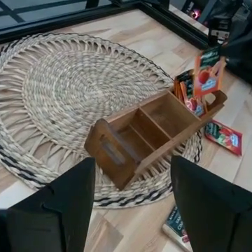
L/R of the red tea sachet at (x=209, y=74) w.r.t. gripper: right
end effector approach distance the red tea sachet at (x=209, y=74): 26 cm
